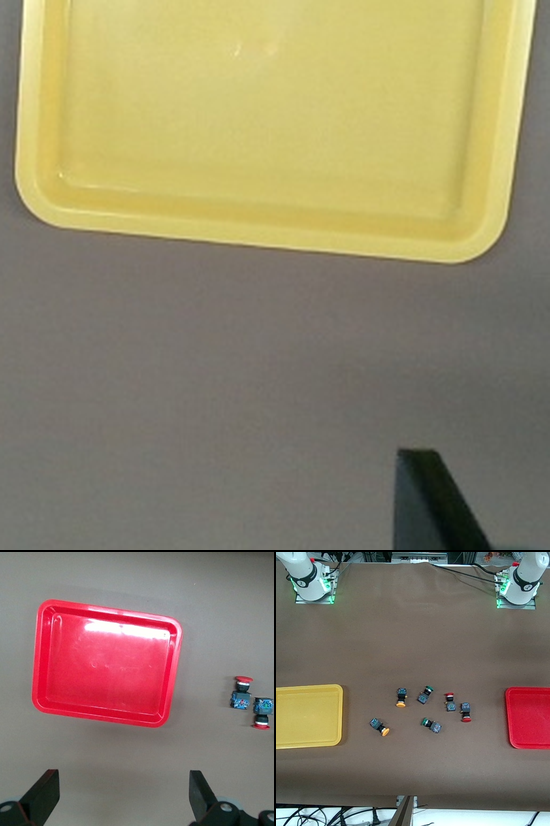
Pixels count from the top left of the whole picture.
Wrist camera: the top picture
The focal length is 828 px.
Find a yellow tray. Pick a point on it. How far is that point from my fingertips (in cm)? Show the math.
Where the fingertips would meet: at (159, 465), depth: about 16.4 cm
Yellow tray: at (39, 33), depth: about 55.4 cm
Ahead = object depth - fingertip depth = 55.4 - 16.4 = 39.0 cm
Right of the fingertips: about -10.6 cm
Down from the fingertips: about -14.9 cm
Straight-line distance = sqrt(ahead^2 + right^2 + down^2) = sqrt(39.0^2 + (-10.6)^2 + (-14.9)^2) = 43.1 cm
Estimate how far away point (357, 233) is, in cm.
56.6
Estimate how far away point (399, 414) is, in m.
0.601
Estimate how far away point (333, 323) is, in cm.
59.5
